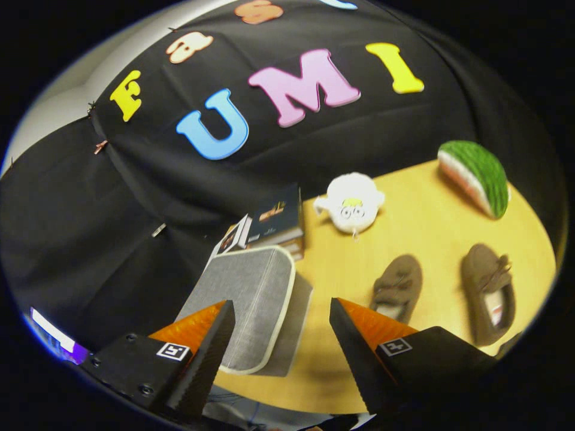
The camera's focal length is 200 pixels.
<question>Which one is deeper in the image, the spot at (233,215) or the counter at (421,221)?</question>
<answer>The spot at (233,215).</answer>
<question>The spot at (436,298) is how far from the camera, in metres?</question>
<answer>0.253 m.</answer>
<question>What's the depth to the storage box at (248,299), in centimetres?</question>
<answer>27.0 cm.</answer>
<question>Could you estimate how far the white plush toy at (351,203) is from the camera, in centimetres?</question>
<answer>49.2 cm.</answer>
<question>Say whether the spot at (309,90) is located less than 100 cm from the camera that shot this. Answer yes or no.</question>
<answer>Yes.</answer>
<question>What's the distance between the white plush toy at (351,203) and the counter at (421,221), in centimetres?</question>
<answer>20.0 cm.</answer>
